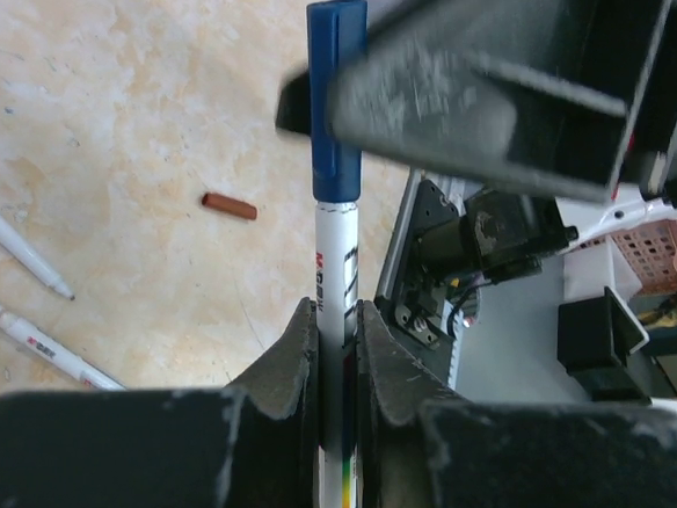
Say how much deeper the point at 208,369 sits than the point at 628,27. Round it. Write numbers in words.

Eight inches

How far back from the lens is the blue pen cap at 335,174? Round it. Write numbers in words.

Four inches

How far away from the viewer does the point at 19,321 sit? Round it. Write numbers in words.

Nine inches

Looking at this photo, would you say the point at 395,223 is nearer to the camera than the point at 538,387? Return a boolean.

True

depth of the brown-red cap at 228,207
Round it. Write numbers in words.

Thirteen inches

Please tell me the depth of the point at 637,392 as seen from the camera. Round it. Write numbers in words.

Twenty-six inches

